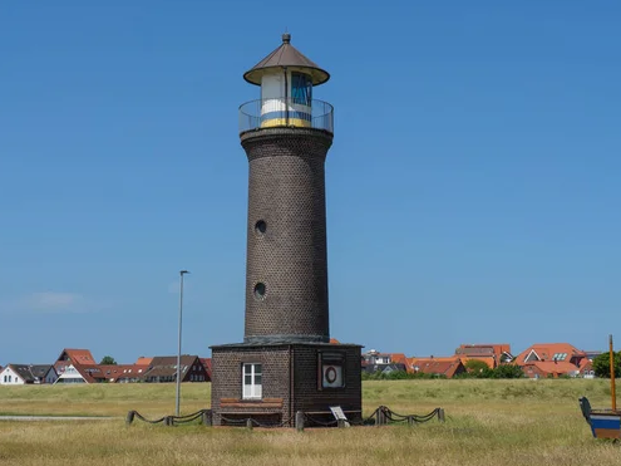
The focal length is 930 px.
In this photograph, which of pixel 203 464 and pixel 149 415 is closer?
pixel 203 464

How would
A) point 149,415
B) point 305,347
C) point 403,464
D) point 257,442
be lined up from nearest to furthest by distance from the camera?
point 403,464
point 257,442
point 305,347
point 149,415

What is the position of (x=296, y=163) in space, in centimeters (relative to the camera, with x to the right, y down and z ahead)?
(-54, -271, 3662)

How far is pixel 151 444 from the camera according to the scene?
94.6ft

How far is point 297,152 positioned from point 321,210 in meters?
2.49

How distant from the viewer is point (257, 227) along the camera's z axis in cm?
3699

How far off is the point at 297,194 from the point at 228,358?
6.90m

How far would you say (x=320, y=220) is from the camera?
3693 centimetres

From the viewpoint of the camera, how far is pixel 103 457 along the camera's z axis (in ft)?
82.6

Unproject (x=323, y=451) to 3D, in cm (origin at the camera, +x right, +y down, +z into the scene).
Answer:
(35, 615, 2635)

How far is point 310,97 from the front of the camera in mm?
37733

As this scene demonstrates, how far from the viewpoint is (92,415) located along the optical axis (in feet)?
179

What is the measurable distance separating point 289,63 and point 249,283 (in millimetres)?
8793

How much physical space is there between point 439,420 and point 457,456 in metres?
14.0

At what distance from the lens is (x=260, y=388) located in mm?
35363

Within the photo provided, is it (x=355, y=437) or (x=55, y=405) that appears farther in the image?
(x=55, y=405)

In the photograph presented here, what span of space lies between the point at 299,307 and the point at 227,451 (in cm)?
987

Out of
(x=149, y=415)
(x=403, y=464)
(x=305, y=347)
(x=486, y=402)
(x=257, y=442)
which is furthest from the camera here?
(x=486, y=402)

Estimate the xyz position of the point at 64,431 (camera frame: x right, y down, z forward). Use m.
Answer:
(-9.03, 7.28, 34.45)

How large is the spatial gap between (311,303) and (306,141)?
6.34 m

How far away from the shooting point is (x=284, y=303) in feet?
118

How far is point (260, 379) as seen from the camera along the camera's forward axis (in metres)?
35.4

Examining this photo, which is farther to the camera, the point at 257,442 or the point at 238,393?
the point at 238,393
